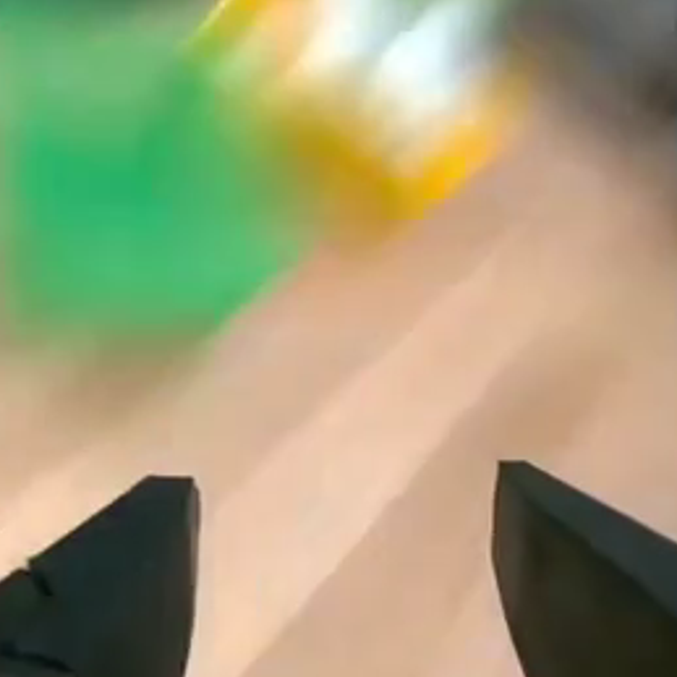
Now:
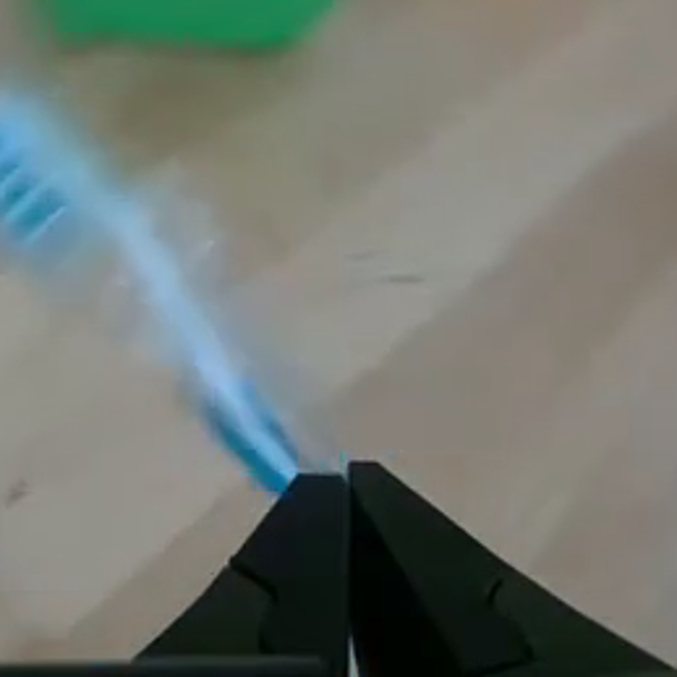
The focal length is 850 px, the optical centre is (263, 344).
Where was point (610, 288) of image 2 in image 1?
[457, 551]
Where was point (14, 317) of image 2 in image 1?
out of view
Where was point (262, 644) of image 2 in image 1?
on the gripper
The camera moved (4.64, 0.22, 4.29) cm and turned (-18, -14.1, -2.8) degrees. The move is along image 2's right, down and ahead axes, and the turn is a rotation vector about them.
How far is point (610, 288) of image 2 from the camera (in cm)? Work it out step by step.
Match in image 1: (457, 551)
Lens distortion: small
With the camera's turn undone = (457, 551) rotated by (18, 14.1, 2.8) degrees = (682, 300)
Disparity in x = 682 - 610 = 72 px
Pixels from centre = 682 - 263 = 419 px
Depth = (focal length * move right - pixels from centre * move ahead) / disparity = (850 * 4.64 - 419 * 4.29) / 72 = (3944 - 1797.51) / 72 = 2146.49 / 72 = 29.8 cm
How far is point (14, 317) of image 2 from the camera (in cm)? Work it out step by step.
Match in image 1: out of view, so can't triangulate
Depth ≈ 25.4 cm
